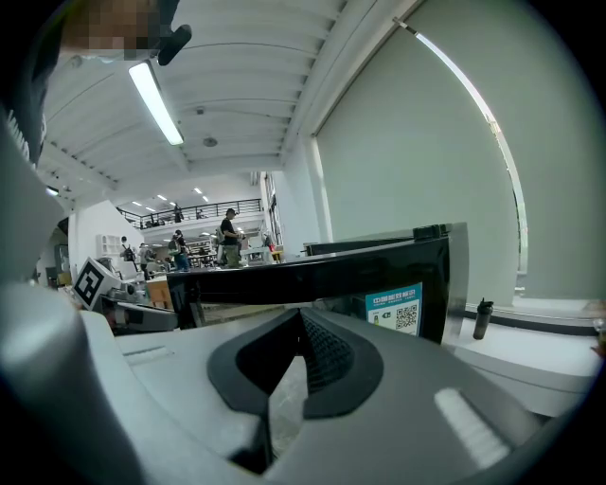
When you look at this picture and think about how far things are from the camera, which would you say is nearer, the surface at (170,192) or the surface at (194,178)? Reply in plain English.
Pretty sure it's the surface at (194,178).

Is the surface at (310,169) at a shallower depth than the surface at (385,148)?
nope

Depth of the surface at (281,106) from the viewer? No need to be exact. Reply in plain English.
I'd estimate 1.5 m.

